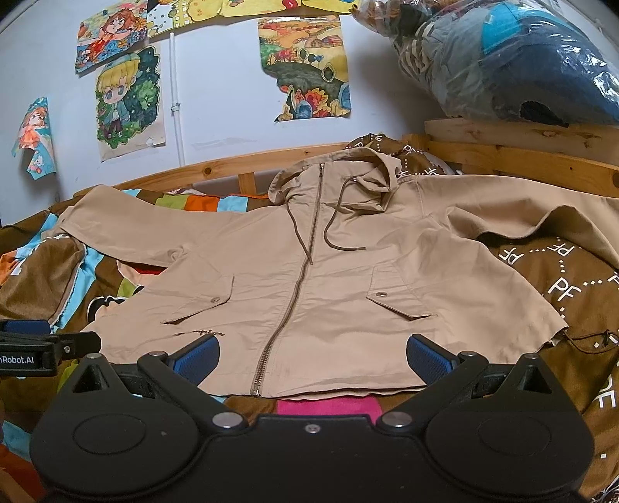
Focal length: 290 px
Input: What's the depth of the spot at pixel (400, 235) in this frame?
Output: 48 centimetres, roughly.
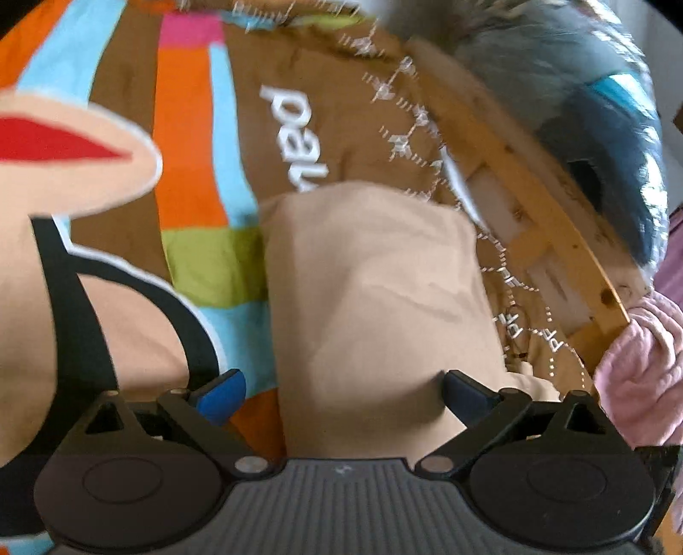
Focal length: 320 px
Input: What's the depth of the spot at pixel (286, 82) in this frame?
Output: 35 centimetres, roughly.
